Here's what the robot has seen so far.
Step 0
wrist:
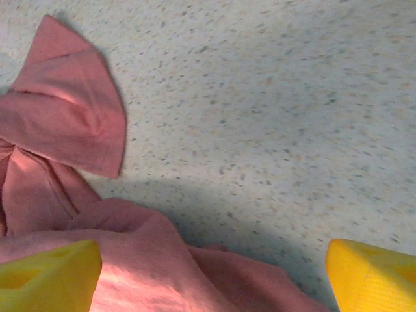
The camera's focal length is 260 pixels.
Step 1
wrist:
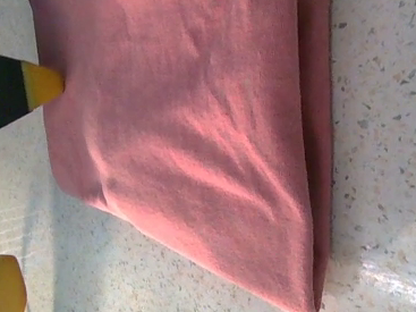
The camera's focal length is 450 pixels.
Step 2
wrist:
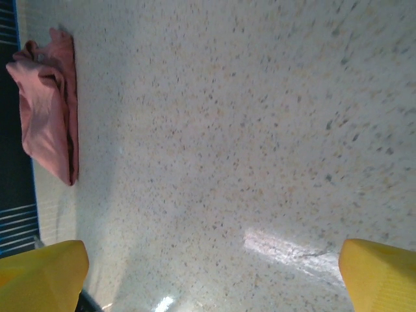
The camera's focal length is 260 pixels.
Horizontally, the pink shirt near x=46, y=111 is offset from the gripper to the left.
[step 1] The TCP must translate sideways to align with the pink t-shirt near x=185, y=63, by 2.3 centimetres left.
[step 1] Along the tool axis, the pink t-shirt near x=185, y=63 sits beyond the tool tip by 12.4 centimetres.
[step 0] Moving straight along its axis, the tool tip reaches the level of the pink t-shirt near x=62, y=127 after 14.3 centimetres.
